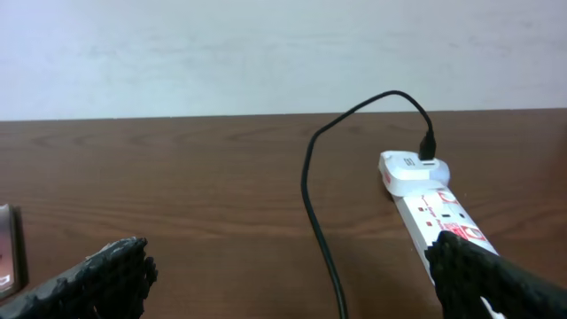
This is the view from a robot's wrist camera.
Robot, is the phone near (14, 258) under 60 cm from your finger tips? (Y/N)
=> Y.
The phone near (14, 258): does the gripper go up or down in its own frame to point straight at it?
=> Down.
